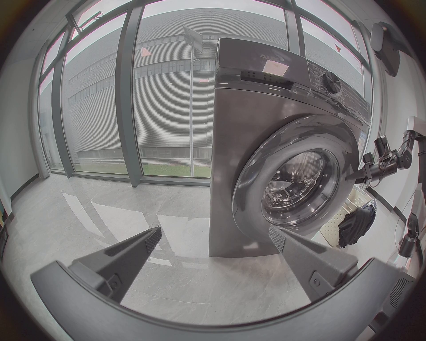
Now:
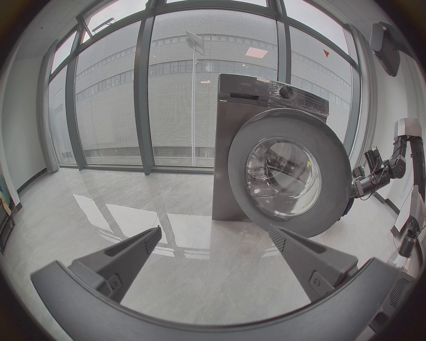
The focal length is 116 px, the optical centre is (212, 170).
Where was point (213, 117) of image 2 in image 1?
[212, 118]
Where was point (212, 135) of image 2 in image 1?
[211, 138]
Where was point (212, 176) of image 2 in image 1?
[208, 188]
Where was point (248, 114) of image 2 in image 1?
[274, 114]
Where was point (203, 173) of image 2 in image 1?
[198, 185]
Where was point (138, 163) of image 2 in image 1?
[125, 172]
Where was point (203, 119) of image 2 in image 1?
[202, 122]
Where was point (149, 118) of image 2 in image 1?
[135, 120]
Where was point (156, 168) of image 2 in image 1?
[145, 178]
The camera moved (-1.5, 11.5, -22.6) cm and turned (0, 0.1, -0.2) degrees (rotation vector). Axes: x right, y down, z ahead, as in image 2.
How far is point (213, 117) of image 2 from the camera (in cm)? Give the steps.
Same point in image 1: (212, 118)
Lens distortion: small
With the camera's turn undone = (212, 118) rotated by (0, -0.1, 0.2) degrees = (212, 118)
Disparity in x = 212 − 213 = -1 px, too small to triangulate
Depth ≈ 114.5 cm
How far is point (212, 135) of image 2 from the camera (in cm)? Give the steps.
Same point in image 1: (211, 138)
Lens distortion: small
With the camera's turn undone = (211, 138) rotated by (0, -0.1, 0.2) degrees = (211, 138)
Disparity in y = 138 − 135 = 3 px, too small to triangulate
Depth ≈ 123.1 cm
